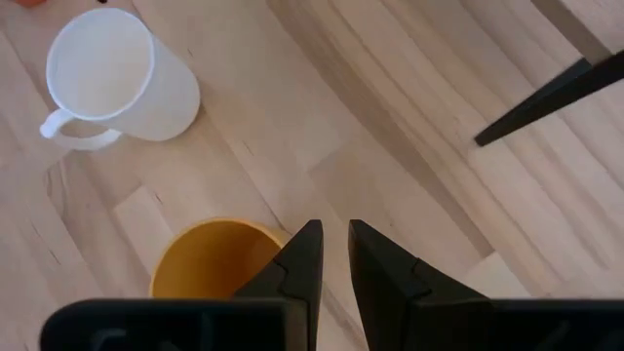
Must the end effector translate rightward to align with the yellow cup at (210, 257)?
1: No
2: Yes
1: No
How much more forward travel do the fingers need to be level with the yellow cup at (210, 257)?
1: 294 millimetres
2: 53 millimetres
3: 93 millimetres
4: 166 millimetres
3: 93 millimetres
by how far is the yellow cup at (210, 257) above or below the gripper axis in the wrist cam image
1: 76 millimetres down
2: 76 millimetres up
1: 76 millimetres down
